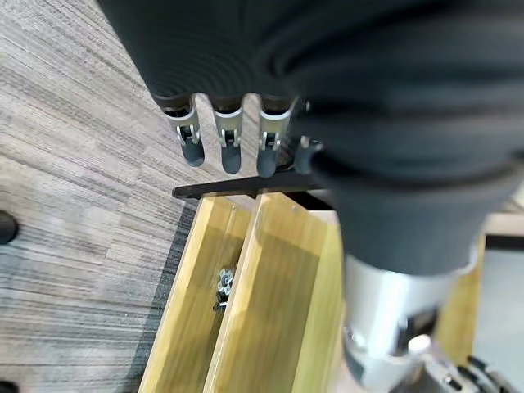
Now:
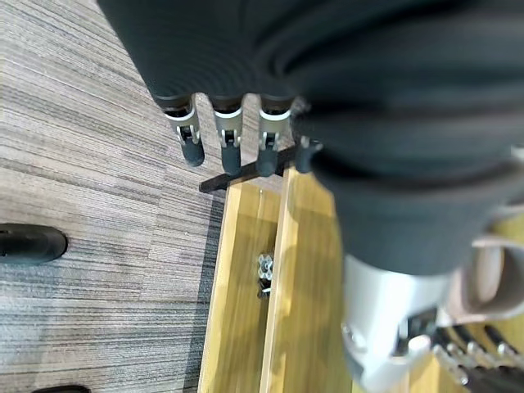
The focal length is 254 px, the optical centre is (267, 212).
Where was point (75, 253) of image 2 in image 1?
[25, 241]
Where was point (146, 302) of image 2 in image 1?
[96, 302]
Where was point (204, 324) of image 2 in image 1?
[154, 330]
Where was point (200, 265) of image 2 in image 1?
[160, 270]
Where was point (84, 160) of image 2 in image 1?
[52, 145]
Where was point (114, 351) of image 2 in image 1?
[52, 349]
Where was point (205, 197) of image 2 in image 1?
[177, 203]
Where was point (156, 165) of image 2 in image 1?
[131, 163]
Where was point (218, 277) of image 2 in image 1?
[177, 283]
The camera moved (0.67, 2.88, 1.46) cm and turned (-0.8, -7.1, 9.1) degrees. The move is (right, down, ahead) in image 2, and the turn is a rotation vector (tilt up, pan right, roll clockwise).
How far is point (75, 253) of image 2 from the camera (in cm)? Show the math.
Match in image 1: (25, 241)
Lens distortion: small
Without the rotation = (25, 241) rotated by (0.8, 7.1, -9.1) degrees = (86, 267)
Disparity in y = 267 - 253 = 14 px
Pixels from centre = 267 - 212 = 55 px
Depth = (focal length · move down - pixels from centre · move ahead) / disparity = (254 · 2.88 - 55 · 1.46) / 14 = (731.52 - 80.3) / 14 = 651.22 / 14 = 46.5 cm
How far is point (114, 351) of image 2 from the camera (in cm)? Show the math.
Match in image 1: (52, 349)
Lens distortion: small
Without the rotation = (52, 349) rotated by (0.8, 7.1, -9.1) degrees = (123, 360)
Disparity in x = 123 - 114 = 9 px, too small to triangulate
Depth ≈ 48.4 cm
